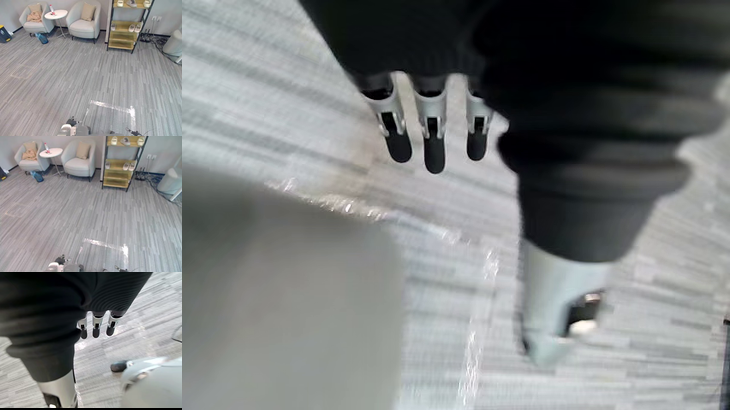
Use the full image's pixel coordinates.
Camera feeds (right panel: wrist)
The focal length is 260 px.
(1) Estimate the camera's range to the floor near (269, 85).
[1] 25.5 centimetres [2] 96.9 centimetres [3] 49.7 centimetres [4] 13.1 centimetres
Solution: 3
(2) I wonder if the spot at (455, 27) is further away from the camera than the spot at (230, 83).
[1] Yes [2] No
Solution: 2
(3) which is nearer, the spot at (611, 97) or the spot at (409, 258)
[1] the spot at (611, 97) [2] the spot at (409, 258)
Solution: 1
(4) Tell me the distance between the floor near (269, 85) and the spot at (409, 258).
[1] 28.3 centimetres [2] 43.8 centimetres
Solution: 2
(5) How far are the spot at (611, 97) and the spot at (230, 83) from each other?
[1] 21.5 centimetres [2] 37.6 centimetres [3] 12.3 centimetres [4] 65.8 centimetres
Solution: 4
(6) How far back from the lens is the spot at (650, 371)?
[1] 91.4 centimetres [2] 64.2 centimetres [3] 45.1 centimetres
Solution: 1
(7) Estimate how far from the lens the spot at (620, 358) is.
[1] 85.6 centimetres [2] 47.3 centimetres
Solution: 1
